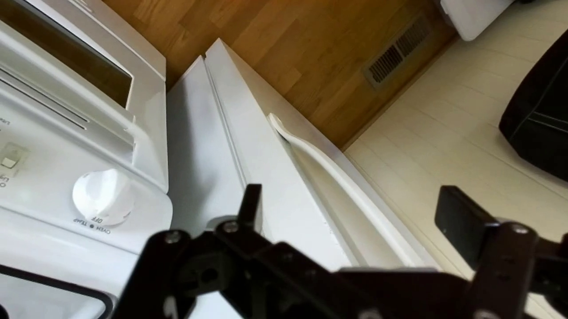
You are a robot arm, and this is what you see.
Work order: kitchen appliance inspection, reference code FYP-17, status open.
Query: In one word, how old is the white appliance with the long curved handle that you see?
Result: Unknown
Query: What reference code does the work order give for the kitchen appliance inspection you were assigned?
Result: Reference code FYP-17
Query: I wonder if the point at (9, 237) is further away from the camera than the vent grille at (396, 53). (Y/N)
Result: N
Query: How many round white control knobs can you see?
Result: You can see one round white knob.
Query: How far does the point at (116, 173) lie from the point of view of this shot? I need it in millimetres. Just the number.
Result: 328
Query: Compute the depth difference, the wood-plank floor at (275, 48) minus the white refrigerator at (284, 186). I need it in millimetres. Just the number.
Result: 713
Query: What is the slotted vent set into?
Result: The vent is set into the wooden floor.
